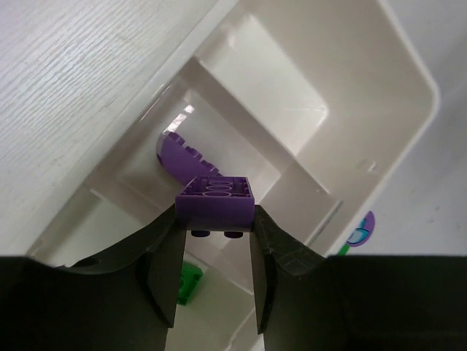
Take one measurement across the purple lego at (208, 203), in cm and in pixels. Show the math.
Actual size ≈ 3.2 cm
Endpoints: (175, 201), (253, 206)
Size in the image = √((253 − 175)² + (206 − 201)²) = 78 px
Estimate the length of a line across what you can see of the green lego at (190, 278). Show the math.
Actual size ≈ 3.3 cm
Endpoints: (187, 304), (193, 264)
Size in the image = √((193 − 187)² + (304 − 264)²) = 40 px
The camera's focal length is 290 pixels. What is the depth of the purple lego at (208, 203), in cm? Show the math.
Depth = focal length × actual size ÷ size in the image = 290 × 3.2 ÷ 78 = 11.9 cm
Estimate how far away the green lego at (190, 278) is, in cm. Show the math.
Depth = focal length × actual size ÷ size in the image = 290 × 3.3 ÷ 40 = 23.9 cm
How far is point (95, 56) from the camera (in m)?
0.190
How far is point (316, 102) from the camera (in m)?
0.253
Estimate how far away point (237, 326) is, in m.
0.187
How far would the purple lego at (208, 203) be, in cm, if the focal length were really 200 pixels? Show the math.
Depth = focal length × actual size ÷ size in the image = 200 × 3.2 ÷ 78 = 8.2 cm
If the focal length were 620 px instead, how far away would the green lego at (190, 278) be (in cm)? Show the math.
Depth = focal length × actual size ÷ size in the image = 620 × 3.3 ÷ 40 = 51.1 cm
